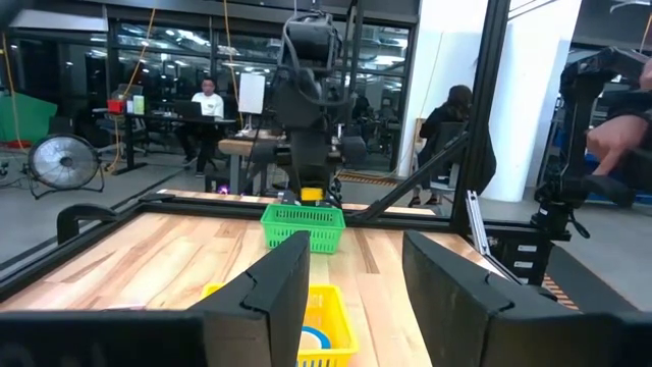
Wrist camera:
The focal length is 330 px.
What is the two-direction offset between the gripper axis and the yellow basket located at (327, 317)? left: 0.012 metres, down: 0.220 metres
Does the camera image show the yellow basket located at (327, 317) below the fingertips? yes
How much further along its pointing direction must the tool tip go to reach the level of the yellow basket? 0.214 metres
